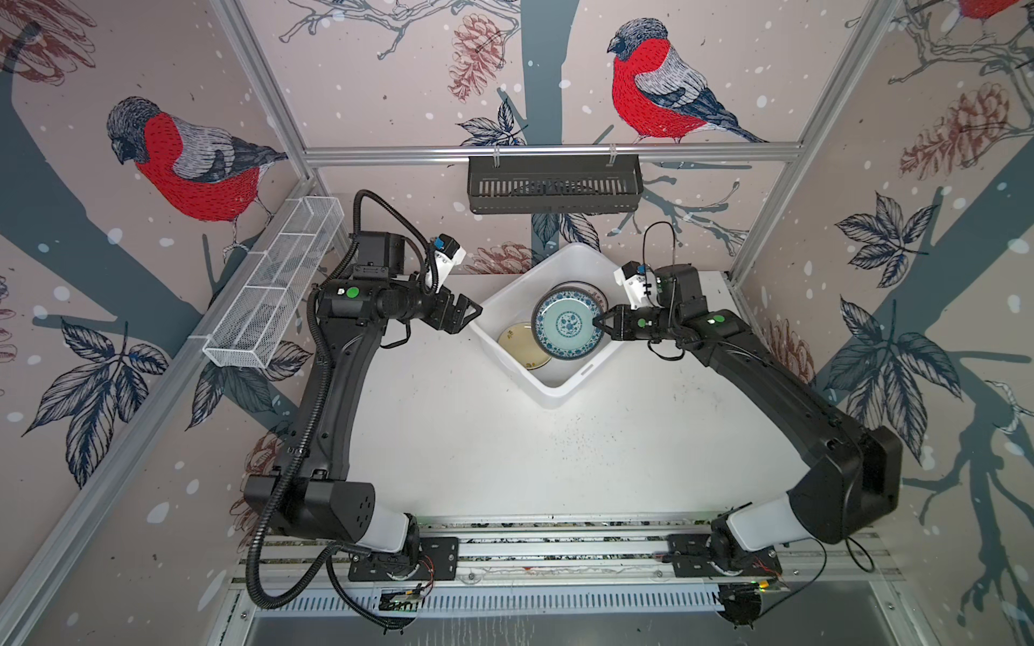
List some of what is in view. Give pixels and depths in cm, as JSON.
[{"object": "white wire mesh basket", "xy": [254, 325], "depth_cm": 72.5}]
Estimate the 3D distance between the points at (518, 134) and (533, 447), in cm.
73.9
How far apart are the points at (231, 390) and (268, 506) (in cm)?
49.7
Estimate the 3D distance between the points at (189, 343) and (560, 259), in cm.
80.9
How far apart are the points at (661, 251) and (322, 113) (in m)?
0.98
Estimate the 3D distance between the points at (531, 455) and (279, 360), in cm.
61.1
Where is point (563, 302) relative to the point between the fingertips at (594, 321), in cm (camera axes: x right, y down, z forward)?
-6.3, -3.9, 1.0
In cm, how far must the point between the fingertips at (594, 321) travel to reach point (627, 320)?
10.4
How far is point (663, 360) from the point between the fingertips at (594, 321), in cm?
16.4
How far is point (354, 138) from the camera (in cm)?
93.9
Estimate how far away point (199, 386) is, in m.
0.68
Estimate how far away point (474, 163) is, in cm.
93.1
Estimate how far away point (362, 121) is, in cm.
91.0
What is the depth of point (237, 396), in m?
0.76
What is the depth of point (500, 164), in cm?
94.0
